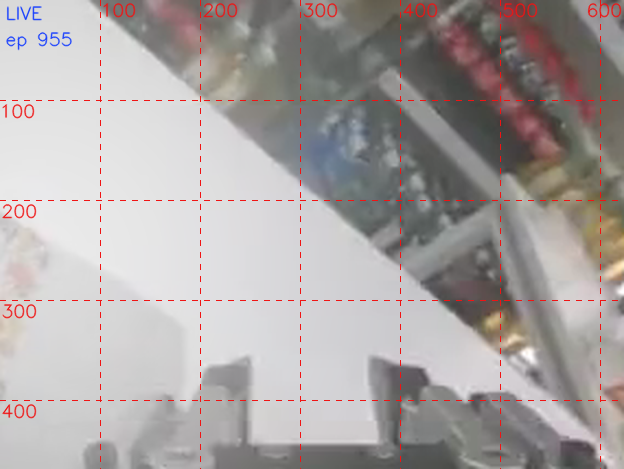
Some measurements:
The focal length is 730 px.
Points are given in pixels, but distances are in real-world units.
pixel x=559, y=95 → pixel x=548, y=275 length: 0.46m
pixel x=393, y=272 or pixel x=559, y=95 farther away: pixel x=559, y=95
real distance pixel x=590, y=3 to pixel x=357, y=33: 0.44m
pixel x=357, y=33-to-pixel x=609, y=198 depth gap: 0.36m
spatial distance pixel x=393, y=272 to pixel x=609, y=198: 1.13m
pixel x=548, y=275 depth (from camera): 1.17m
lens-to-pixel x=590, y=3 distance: 1.32m
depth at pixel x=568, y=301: 1.16m
